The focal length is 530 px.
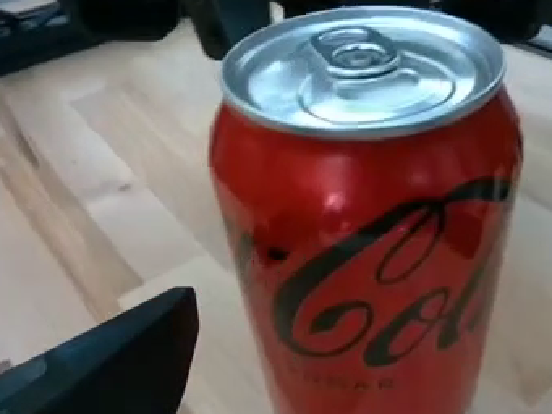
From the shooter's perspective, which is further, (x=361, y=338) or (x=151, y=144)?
(x=151, y=144)

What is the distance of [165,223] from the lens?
267 mm

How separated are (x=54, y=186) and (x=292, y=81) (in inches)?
9.43

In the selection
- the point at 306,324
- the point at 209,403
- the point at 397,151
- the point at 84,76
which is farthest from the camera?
the point at 84,76

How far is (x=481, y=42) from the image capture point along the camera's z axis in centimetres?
10.2

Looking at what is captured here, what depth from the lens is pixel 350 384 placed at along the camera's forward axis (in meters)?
0.119

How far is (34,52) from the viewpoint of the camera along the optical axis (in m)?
0.439

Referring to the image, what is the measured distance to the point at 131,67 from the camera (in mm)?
417

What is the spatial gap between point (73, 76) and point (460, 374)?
0.377 meters

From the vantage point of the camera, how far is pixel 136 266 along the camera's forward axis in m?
0.246

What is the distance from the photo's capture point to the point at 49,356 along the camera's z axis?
0.254 ft

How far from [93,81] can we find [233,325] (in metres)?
0.267

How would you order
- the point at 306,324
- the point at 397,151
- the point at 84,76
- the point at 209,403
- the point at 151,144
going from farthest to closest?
the point at 84,76 → the point at 151,144 → the point at 209,403 → the point at 306,324 → the point at 397,151

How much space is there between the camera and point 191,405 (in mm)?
187

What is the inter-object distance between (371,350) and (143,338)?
0.160ft

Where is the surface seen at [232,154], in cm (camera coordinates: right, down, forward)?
(-0.8, -1.0, 10.2)

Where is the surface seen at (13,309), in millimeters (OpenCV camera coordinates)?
(-111, 44, 236)

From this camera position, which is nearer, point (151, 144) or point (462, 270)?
point (462, 270)

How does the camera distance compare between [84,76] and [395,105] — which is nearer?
[395,105]

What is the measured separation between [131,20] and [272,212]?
0.512 ft

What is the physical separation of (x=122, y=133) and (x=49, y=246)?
10.1 centimetres

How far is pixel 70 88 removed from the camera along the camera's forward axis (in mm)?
401

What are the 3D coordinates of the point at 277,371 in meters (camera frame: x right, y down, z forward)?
(0.001, 0.041, 0.131)
